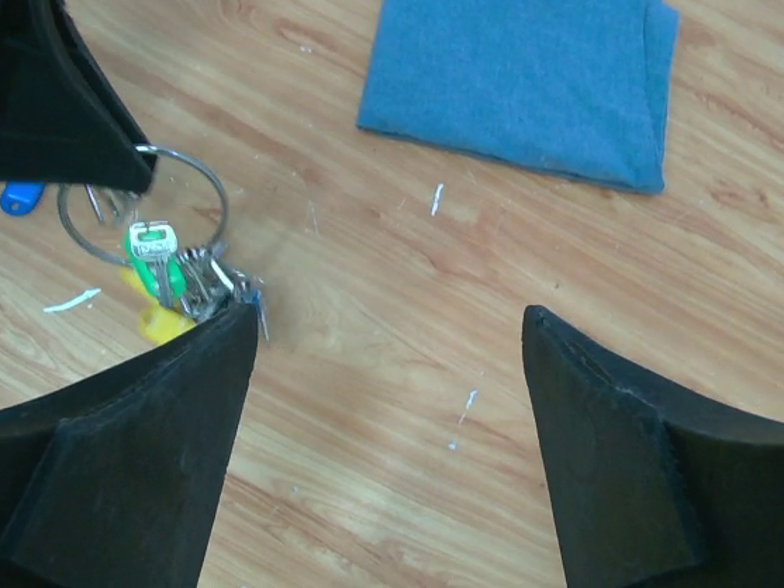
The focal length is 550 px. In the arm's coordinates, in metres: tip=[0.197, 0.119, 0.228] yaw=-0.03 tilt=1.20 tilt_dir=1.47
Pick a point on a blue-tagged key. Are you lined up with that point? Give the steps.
Blue-tagged key: pixel (19, 197)
Spot straight below the gripper: (343, 383)
Offset right in the image ≈ -0.215 m
Offset up in the image ≈ 0.114 m
Image right, in the arm's axes = (cos(yaw), sin(yaw)) = (cos(-0.03), sin(-0.03)) = (1.000, -0.030)
Image up, in the arm's axes = (-sin(yaw), cos(yaw)) = (0.030, 1.000)
Move = offset right × image right + offset up × image up = -0.215 × (1.000, -0.030) + 0.114 × (0.030, 1.000) = (-0.212, 0.120) m
Target = tip + move = (0.197, 0.119) + (-0.212, 0.120) = (-0.015, 0.239) m
Distance to move = √((-0.212)² + 0.120²) = 0.244 m
Lined up (within 0.02 m)? 0.244 ≥ 0.02, so no
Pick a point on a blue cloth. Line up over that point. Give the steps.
Blue cloth: pixel (522, 61)
Spot straight below the gripper: (343, 383)
Offset right in the image ≈ 0.131 m
Offset up in the image ≈ 0.249 m
Image right, in the arm's axes = (cos(yaw), sin(yaw)) = (cos(-0.03), sin(-0.03)) = (1.000, -0.030)
Image up, in the arm's axes = (-sin(yaw), cos(yaw)) = (0.030, 1.000)
Move = offset right × image right + offset up × image up = 0.131 × (1.000, -0.030) + 0.249 × (0.030, 1.000) = (0.138, 0.245) m
Target = tip + move = (0.197, 0.119) + (0.138, 0.245) = (0.335, 0.364) m
Distance to move = √(0.138² + 0.245²) = 0.281 m
Lined up already (within 0.02 m)? 0.281 ≥ 0.02, so no
